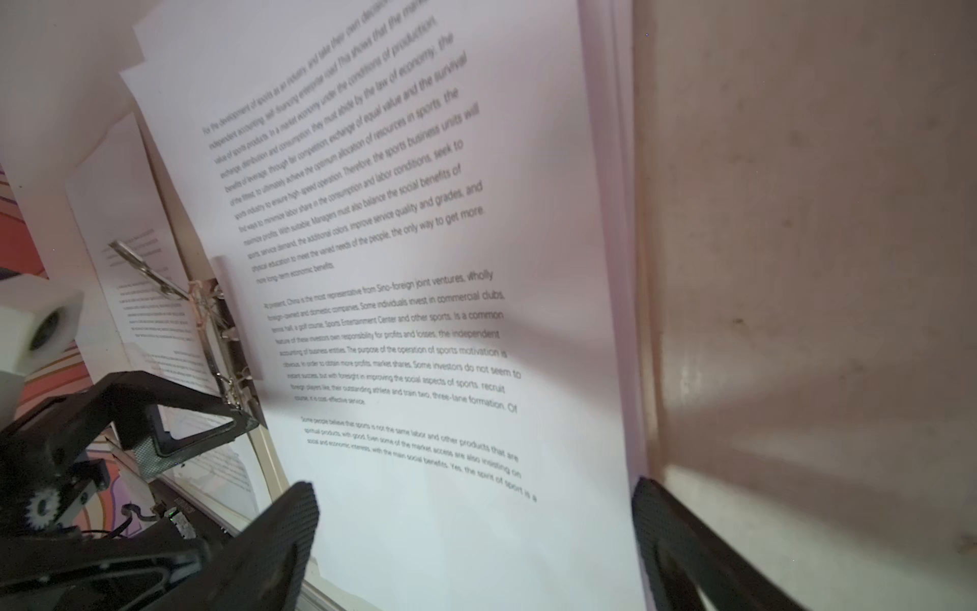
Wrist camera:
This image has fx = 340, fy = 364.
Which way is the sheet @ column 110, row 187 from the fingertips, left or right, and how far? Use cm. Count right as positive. -27.6
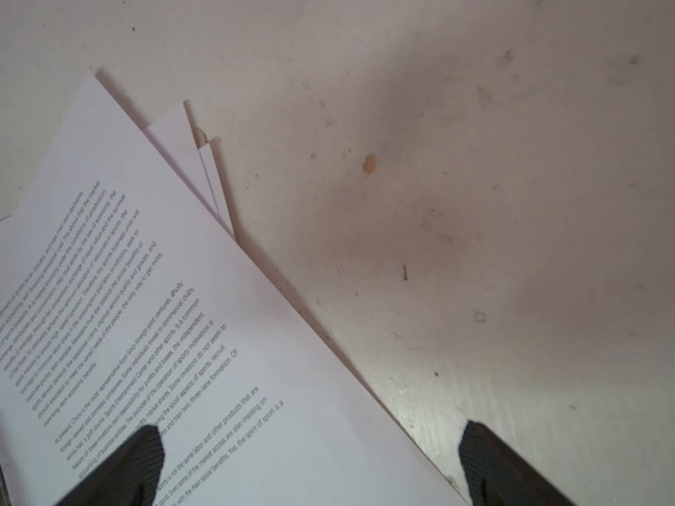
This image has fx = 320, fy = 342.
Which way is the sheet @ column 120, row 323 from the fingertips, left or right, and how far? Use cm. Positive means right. -10.7
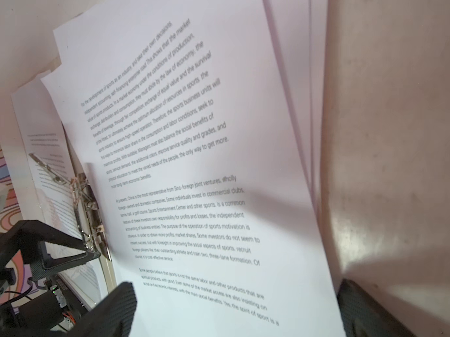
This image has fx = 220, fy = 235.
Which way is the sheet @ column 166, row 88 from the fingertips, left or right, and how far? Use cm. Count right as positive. -4.0
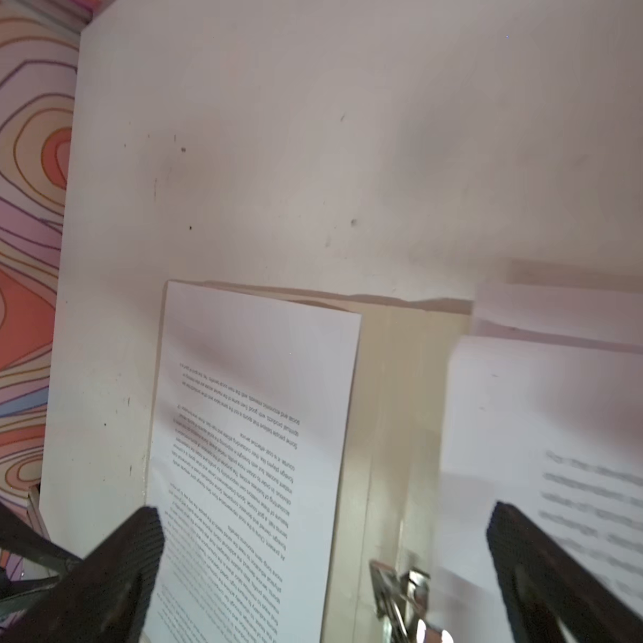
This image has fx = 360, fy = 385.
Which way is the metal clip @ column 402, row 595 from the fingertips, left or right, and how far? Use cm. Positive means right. 3.7
